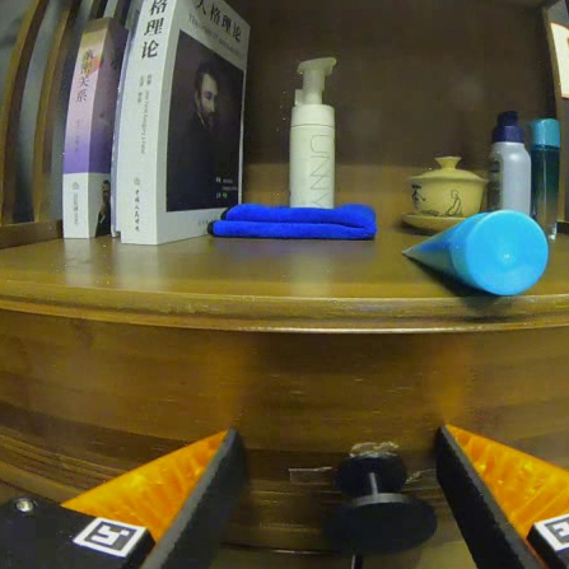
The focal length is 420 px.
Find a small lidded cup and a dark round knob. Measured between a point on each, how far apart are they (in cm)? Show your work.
Small lidded cup: at (448, 189), depth ≈ 36.4 cm
Dark round knob: at (379, 513), depth ≈ 10.7 cm
Difference across the image ≈ 18.8 cm
Depth difference = 36.4 - 10.7 = 25.7 cm
Distance = √(difference across the image² + depth difference²) = √(18.8² + 25.7²) = 31.8 cm
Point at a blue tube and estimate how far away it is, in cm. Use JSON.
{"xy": [486, 251], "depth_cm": 13.6}
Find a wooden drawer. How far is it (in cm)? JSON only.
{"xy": [321, 407], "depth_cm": 13.7}
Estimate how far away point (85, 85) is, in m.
0.294
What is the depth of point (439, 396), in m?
0.137
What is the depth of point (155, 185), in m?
0.278
